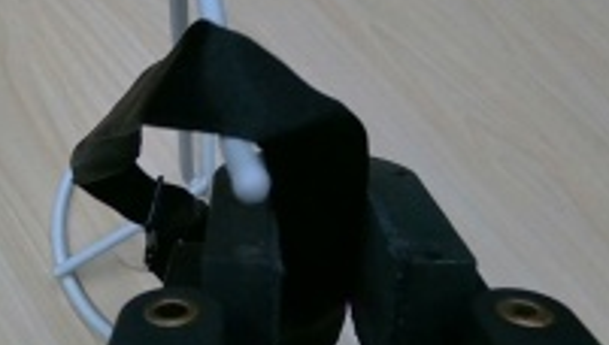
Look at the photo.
**the depth at the spot at pixel (89,46) (millimeters)?**
330

**Estimate depth: the spot at pixel (25,210). (Unit: millimeters)**
284

**I want to know how far the spot at pixel (537,43) is from the camera. (Unit: millimeters)**
364

**What's the depth to the spot at pixel (513,119) (millimeters)?**
338

**Give me the range from the camera to the spot at pixel (334,10). (Unit: millimeters)**
360

**Where along the depth axis is the spot at pixel (71,46), counting from the camera (millimeters)?**
329

